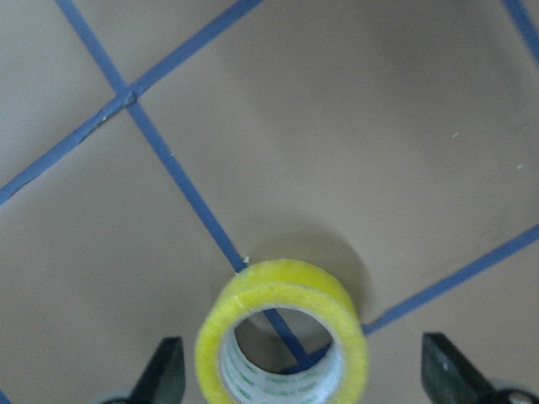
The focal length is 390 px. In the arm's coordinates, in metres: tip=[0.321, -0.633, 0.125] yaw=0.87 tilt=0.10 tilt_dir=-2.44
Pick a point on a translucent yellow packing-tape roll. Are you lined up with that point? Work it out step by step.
Translucent yellow packing-tape roll: pixel (285, 284)
Where the gripper would land: (303, 279)
Gap right in the picture ~ -0.011 m
Gap up in the picture ~ 0.000 m
Picture right, in the arm's axes = (cos(yaw), sin(yaw)) = (cos(0.87), sin(0.87)) = (0.645, 0.764)
Picture up, in the arm's axes = (-sin(yaw), cos(yaw)) = (-0.764, 0.645)
Move = gap right * picture right + gap up * picture up = -0.011 * (0.645, 0.764) + 0.000 * (-0.764, 0.645) = (-0.007, -0.008) m
Goal = tip + move = (0.321, -0.633) + (-0.007, -0.008) = (0.314, -0.641) m
Distance to move = sqrt((-0.007)**2 + (-0.008)**2) = 0.011 m
Lined up (within 0.02 m)? 0.011 < 0.02, so yes
